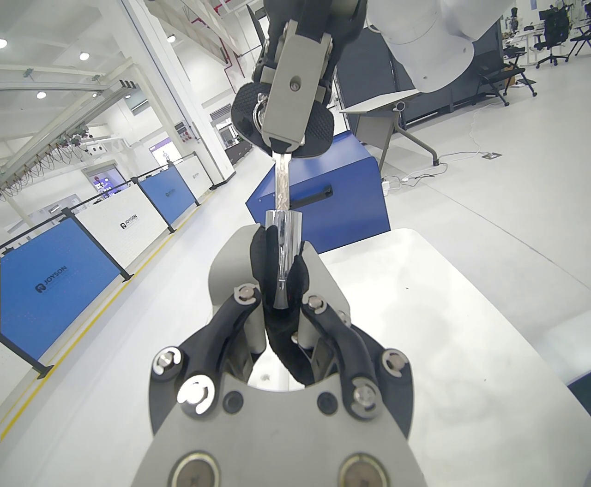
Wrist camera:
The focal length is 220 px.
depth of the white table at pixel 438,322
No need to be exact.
37 cm.
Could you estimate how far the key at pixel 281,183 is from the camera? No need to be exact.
12 cm.
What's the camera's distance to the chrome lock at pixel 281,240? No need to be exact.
11 cm.
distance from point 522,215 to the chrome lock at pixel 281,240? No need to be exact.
185 cm.
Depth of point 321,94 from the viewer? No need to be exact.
12 cm.
